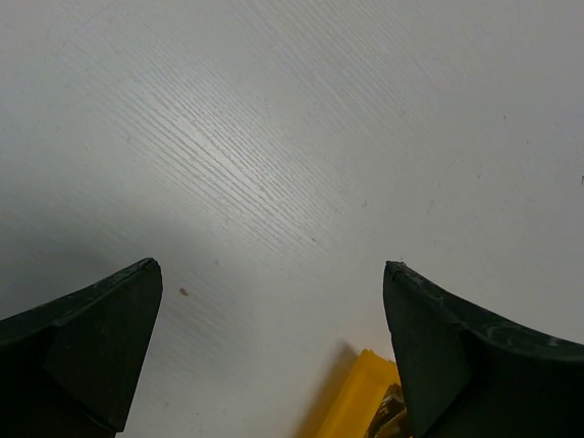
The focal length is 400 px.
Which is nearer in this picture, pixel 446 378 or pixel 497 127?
pixel 446 378

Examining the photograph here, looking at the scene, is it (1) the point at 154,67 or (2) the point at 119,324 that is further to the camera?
(1) the point at 154,67

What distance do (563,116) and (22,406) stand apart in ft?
1.544

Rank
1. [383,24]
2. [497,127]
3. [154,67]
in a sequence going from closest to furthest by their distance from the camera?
[154,67] → [383,24] → [497,127]

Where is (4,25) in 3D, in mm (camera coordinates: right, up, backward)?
(-163, 109, -222)

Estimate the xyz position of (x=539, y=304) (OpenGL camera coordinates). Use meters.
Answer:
(0.250, -0.086, -0.404)

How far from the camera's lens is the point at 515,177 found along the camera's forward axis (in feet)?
1.237

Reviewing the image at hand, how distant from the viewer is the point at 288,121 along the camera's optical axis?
0.290 metres

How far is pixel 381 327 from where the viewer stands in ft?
1.098

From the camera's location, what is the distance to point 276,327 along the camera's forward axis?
29.9 centimetres

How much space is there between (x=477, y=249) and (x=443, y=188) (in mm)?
69

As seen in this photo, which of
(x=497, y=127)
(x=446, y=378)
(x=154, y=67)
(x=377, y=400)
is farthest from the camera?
(x=497, y=127)

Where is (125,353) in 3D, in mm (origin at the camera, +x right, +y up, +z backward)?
(-49, -40, -116)

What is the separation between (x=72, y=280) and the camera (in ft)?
0.804

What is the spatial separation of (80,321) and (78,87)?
0.198m

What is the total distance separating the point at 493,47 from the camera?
1.163 ft

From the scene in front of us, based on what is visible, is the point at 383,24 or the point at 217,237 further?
the point at 383,24

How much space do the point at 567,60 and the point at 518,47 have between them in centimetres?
6.6

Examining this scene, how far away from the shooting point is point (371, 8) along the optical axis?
0.307m

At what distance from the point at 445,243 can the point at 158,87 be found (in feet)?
0.866

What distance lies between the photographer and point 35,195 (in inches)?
9.22

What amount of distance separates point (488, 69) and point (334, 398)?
312 millimetres

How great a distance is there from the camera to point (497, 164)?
14.48 inches
